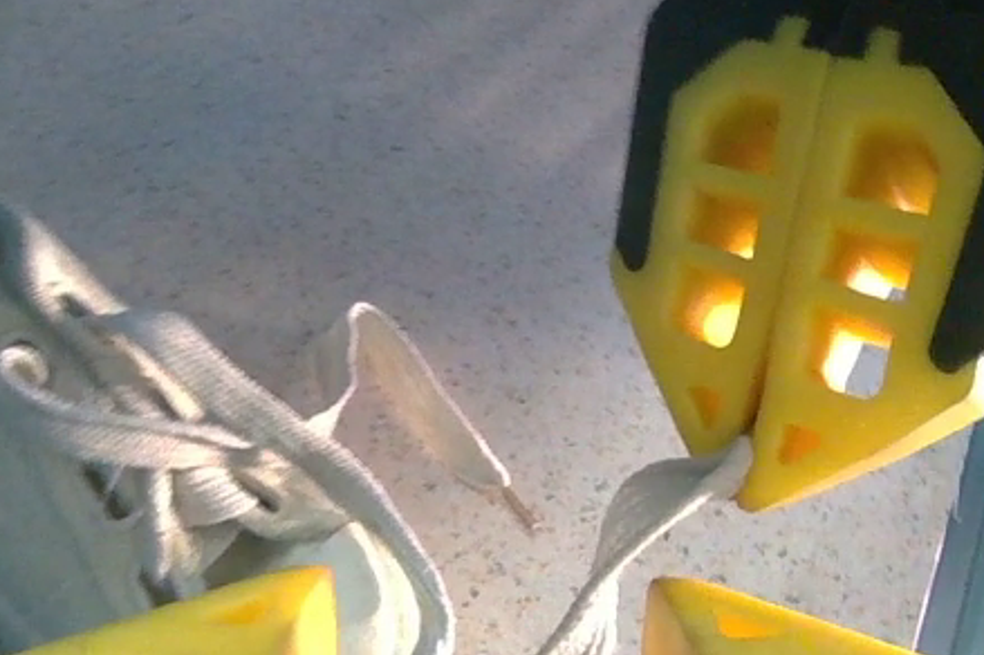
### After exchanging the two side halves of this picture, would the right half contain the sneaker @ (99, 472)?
yes

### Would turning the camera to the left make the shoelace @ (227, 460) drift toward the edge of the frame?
no

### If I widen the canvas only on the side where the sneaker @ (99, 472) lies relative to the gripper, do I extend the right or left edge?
left

